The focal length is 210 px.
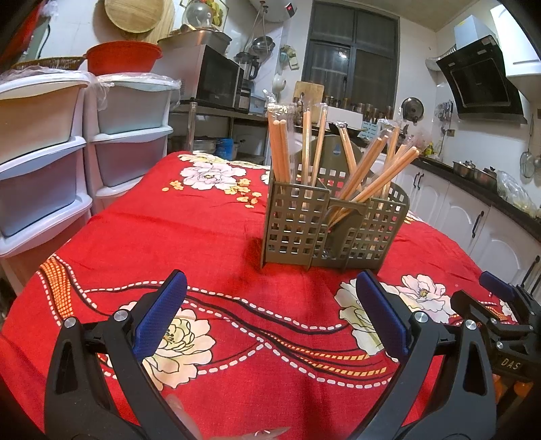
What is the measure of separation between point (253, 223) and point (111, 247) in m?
0.219

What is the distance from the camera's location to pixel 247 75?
1.127m

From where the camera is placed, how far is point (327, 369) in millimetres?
129

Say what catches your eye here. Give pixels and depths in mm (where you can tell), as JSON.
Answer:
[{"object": "grey-green slotted utensil holder", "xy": [324, 223], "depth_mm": 236}, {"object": "red flowered tablecloth", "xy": [189, 237], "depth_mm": 268}, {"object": "red basin", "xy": [123, 57]}]

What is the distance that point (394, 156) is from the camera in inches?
6.76

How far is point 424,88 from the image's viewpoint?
5.209ft

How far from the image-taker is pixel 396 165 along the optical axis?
17.0 cm

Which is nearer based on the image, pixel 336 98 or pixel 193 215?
pixel 193 215

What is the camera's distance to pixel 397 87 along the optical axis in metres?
1.737

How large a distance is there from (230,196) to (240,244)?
0.553 feet

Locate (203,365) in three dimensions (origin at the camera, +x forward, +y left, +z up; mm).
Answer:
(120, 49, -111)

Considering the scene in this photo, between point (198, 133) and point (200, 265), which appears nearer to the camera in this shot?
point (200, 265)

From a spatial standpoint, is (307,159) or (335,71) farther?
(335,71)

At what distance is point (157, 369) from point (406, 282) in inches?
12.38

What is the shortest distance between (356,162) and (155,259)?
289mm

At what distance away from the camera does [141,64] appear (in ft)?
1.424

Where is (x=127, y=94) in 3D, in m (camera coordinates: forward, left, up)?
(0.409, 0.400, 0.341)

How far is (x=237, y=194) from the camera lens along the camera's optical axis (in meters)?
0.432
